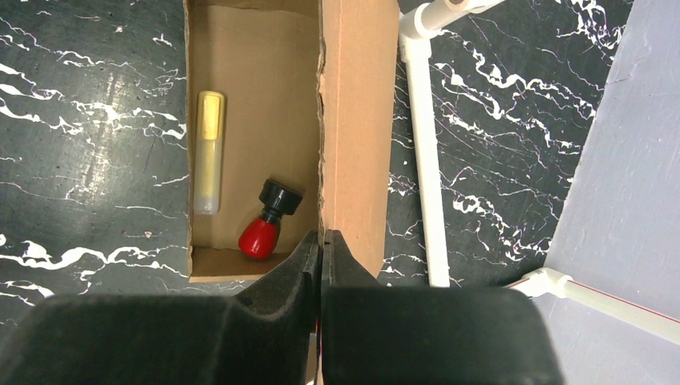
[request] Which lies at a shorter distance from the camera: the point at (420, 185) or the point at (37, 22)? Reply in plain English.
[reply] That would be the point at (37, 22).
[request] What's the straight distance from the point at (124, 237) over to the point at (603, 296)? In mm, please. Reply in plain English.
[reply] ~557 mm
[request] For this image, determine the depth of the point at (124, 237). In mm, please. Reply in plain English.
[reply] I'd estimate 332 mm.
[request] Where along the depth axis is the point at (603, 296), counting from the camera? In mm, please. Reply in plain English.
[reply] Close to 435 mm.
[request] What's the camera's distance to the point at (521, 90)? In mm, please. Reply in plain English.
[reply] Approximately 465 mm.
